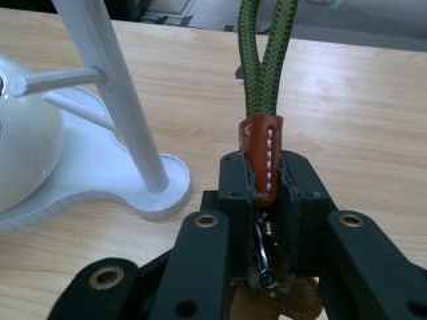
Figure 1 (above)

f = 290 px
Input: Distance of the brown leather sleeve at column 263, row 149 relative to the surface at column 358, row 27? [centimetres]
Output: Somewhere around 172.9 cm.
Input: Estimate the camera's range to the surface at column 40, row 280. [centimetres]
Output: 23.0 cm from the camera.
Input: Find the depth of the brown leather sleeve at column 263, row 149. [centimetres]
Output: Around 9.4 cm.
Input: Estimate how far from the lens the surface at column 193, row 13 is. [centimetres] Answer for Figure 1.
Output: I'd say 159.8 cm.
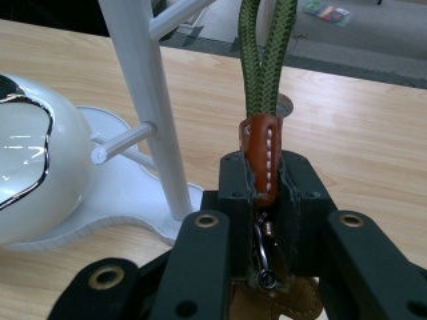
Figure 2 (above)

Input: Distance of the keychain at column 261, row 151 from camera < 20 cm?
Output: yes
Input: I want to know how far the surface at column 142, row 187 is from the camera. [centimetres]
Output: Close to 28.7 cm.
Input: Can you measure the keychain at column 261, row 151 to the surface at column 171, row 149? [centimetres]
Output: They're about 10.3 cm apart.
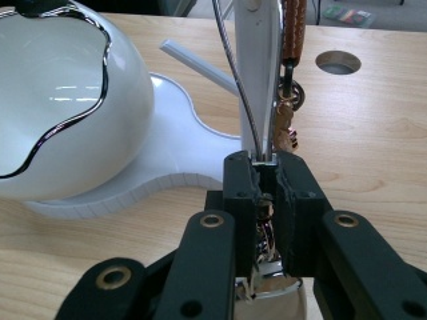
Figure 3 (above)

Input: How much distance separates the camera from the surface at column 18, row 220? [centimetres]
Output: 22.8 cm, roughly.
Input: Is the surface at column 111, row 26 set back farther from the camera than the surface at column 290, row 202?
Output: yes
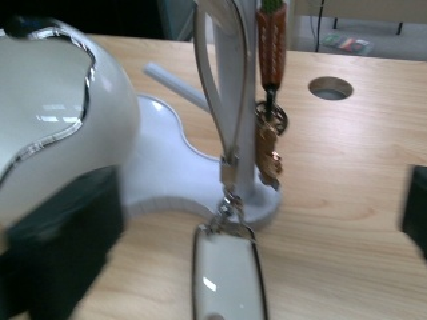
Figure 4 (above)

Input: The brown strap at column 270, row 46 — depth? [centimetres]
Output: Somewhere near 12.7 cm.
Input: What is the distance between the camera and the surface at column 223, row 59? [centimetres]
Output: 13.5 cm or so.
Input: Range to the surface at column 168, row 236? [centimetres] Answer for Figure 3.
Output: 20.3 cm or so.
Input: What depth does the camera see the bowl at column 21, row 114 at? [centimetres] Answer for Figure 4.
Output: Roughly 23.9 cm from the viewpoint.
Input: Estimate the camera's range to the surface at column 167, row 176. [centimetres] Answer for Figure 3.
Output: Close to 22.2 cm.
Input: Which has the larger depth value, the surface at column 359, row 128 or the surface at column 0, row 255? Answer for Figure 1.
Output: Looks like the surface at column 359, row 128.
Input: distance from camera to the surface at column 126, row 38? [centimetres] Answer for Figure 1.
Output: Close to 41.3 cm.
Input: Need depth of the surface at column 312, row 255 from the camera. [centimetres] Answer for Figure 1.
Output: Maybe 7.9 cm.
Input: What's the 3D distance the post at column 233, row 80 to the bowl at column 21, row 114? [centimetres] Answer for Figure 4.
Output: approx 18.7 cm
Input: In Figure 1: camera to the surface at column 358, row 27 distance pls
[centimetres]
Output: 148.0 cm or so.
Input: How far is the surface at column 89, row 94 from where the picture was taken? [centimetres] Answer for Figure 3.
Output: Roughly 23.9 cm.
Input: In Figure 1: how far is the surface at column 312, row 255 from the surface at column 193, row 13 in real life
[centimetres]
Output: Best guess: 173.5 cm.
